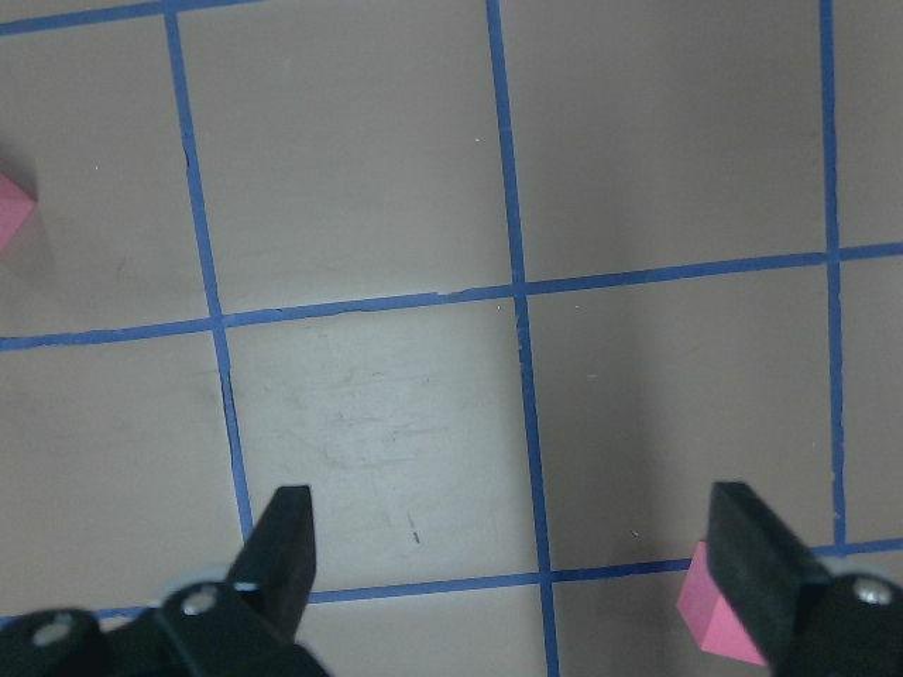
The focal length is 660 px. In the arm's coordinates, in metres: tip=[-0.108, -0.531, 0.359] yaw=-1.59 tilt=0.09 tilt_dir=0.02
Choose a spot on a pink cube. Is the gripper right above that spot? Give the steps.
Pink cube: at (716, 628)
Going straight down, the gripper lands at: (490, 334)
Gap right in the image ≈ 0.162 m
Gap up in the image ≈ -0.211 m
Image right, in the arm's axes = (cos(yaw), sin(yaw)) = (cos(-1.59), sin(-1.59)) = (-0.019, -1.000)
Image up, in the arm's axes = (-sin(yaw), cos(yaw)) = (1.000, -0.019)
Move = gap right * image right + gap up * image up = 0.162 * (-0.019, -1.000) + (-0.211) * (1.000, -0.019) = (-0.214, -0.158) m
Target = tip + move = (-0.108, -0.531) + (-0.214, -0.158) = (-0.322, -0.689) m
Distance to move = sqrt((-0.214)^2 + (-0.158)^2) = 0.266 m
Lined up (within 0.02 m)? 0.266 >= 0.02, so no
